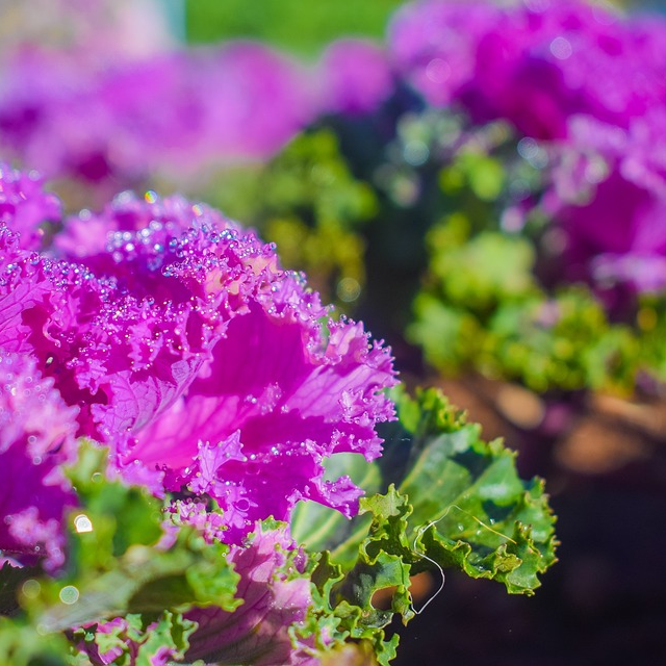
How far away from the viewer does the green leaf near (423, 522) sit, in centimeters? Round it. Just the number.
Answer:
42
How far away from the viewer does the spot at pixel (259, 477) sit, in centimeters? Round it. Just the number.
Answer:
39
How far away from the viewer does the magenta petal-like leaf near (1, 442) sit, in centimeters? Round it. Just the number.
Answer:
36
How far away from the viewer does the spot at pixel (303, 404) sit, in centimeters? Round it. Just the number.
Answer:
40
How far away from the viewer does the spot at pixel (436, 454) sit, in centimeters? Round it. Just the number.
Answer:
45
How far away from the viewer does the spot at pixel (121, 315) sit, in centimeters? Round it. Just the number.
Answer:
39
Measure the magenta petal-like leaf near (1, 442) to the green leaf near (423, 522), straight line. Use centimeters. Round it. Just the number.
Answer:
13
